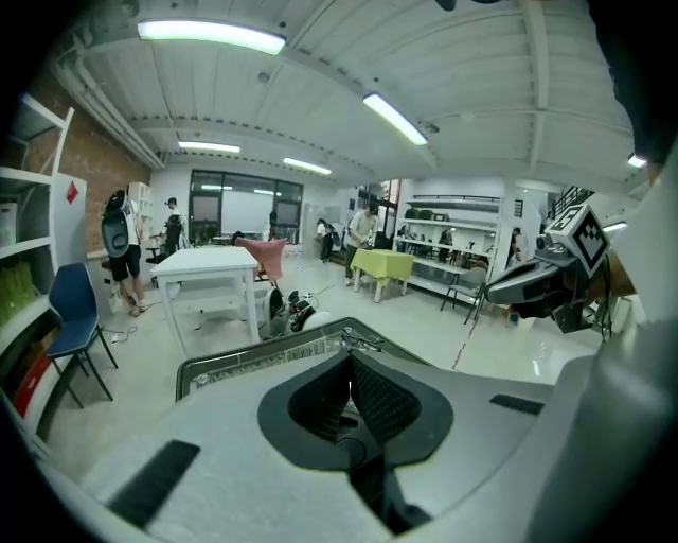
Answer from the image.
The camera depth at the spot at (384, 221) is 594 centimetres.
From the lens, the spot at (406, 159) is about 306 centimetres away.
The spot at (233, 181) lies at roughly 371 centimetres from the camera.
